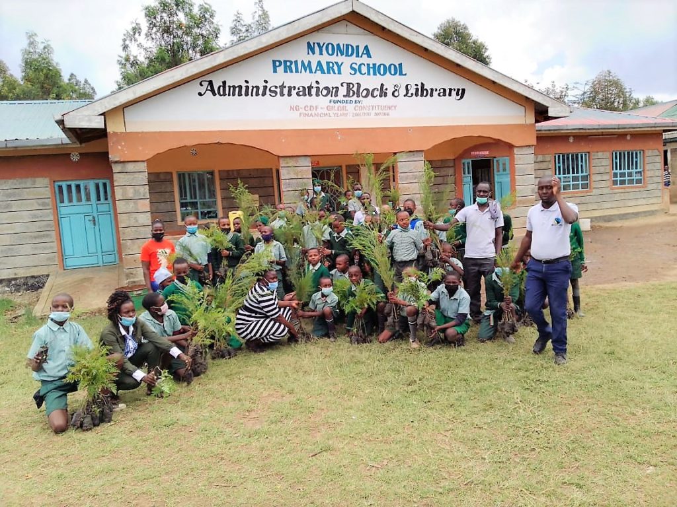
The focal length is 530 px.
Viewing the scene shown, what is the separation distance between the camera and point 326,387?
4.77m

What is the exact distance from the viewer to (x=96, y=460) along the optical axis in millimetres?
3715

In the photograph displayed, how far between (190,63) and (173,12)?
1747 cm

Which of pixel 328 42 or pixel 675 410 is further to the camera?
pixel 328 42

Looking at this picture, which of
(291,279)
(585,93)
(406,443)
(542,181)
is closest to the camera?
(406,443)

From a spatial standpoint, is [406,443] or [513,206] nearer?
[406,443]

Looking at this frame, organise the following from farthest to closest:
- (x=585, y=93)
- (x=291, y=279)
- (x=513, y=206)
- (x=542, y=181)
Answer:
1. (x=585, y=93)
2. (x=513, y=206)
3. (x=291, y=279)
4. (x=542, y=181)

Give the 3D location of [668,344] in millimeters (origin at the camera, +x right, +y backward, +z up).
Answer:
(3237, -5184, -899)

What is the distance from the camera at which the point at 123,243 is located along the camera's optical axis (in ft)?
29.2

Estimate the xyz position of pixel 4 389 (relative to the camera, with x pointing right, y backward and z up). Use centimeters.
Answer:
(-334, -528, -137)

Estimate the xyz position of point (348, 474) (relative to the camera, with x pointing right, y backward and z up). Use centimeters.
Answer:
(6, -333, -140)

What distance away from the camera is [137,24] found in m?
23.8

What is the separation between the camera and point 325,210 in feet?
29.8

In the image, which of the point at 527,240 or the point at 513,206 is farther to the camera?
the point at 513,206

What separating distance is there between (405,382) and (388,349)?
3.05ft

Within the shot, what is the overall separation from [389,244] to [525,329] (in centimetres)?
182

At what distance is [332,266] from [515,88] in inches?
262

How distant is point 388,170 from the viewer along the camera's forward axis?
14.2 meters

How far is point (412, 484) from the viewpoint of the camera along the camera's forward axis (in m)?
3.18

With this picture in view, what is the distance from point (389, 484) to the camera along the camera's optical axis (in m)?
3.19

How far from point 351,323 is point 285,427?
7.50ft

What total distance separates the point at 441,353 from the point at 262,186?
919cm

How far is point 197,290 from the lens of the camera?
532 cm
